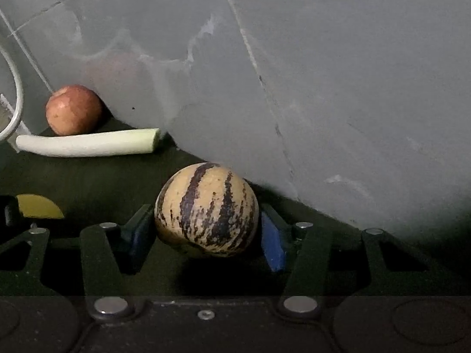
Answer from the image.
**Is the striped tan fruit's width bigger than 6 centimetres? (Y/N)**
N.

